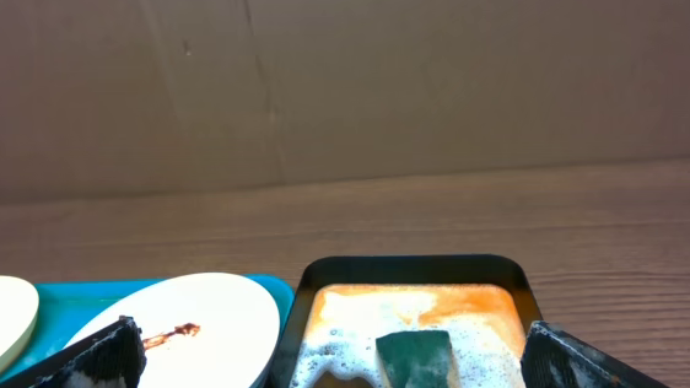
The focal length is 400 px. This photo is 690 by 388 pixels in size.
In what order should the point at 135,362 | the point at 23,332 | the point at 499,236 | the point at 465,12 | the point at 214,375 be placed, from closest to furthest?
the point at 135,362 < the point at 214,375 < the point at 23,332 < the point at 499,236 < the point at 465,12

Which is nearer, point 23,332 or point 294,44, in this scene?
point 23,332

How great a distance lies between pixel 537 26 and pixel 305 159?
0.368 meters

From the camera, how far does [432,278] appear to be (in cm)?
37.1

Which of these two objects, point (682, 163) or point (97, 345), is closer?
point (97, 345)

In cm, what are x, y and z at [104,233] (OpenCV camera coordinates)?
(-35.5, 5.9, 57.3)

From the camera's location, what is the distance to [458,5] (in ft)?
1.691

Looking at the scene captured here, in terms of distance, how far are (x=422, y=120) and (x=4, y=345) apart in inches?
21.69

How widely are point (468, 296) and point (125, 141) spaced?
581 mm

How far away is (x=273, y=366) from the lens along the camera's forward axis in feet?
0.955

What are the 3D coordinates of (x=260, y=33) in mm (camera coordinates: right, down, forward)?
(-117, -222, 548)

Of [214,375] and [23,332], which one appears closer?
[214,375]

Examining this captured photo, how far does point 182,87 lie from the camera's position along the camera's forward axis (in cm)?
59.2

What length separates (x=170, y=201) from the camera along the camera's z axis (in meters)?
0.650

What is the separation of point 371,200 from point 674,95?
431mm

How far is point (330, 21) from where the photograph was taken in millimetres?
536

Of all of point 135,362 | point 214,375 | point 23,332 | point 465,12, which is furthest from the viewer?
point 465,12

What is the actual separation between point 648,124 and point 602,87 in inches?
3.61

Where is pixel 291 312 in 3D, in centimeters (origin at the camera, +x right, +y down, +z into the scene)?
(-4.6, 10.1, 33.6)

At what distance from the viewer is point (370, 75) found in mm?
566

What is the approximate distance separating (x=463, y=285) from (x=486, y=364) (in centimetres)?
8.5

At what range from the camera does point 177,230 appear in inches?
21.88

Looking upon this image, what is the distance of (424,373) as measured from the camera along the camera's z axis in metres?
0.262
